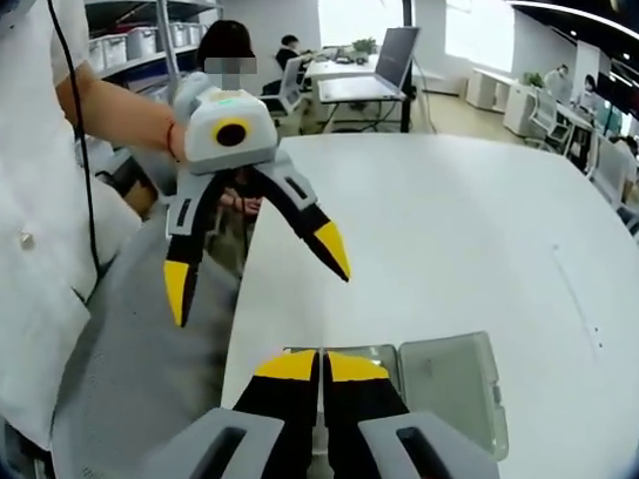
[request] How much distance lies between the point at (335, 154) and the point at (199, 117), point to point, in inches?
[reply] 19.1
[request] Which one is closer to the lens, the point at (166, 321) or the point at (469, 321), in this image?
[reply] point at (166, 321)
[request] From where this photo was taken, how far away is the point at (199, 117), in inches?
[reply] 5.7
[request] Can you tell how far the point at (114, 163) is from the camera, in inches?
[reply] 41.1
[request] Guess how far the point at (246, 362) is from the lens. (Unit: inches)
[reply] 10.4
